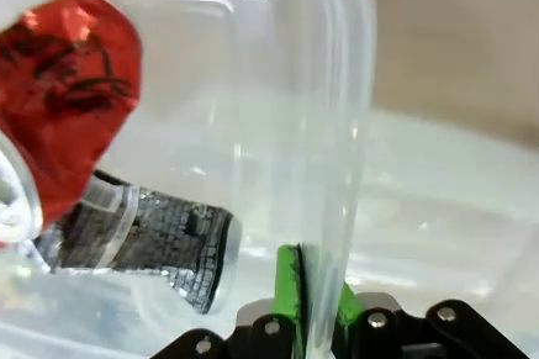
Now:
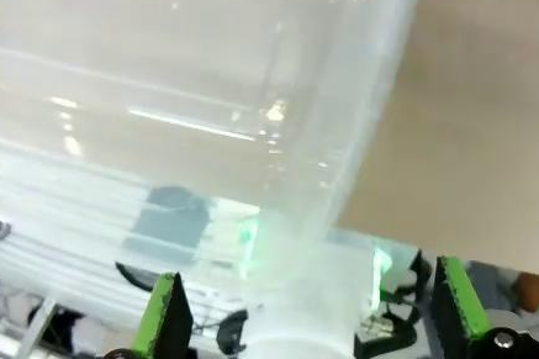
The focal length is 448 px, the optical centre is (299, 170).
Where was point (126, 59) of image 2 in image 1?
[392, 249]
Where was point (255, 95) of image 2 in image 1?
[480, 267]
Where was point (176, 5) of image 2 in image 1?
[440, 220]
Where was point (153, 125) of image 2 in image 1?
[402, 284]
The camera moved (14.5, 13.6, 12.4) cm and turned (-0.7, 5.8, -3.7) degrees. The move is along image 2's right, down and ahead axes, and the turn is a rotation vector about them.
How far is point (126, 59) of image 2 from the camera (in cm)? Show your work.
Match in image 1: (392, 249)
Lens distortion: too large to triangulate
Estimated depth ≈ 25.9 cm
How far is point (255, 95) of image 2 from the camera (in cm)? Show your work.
Match in image 1: (480, 267)
Lens distortion: too large to triangulate
Estimated depth ≈ 26.6 cm
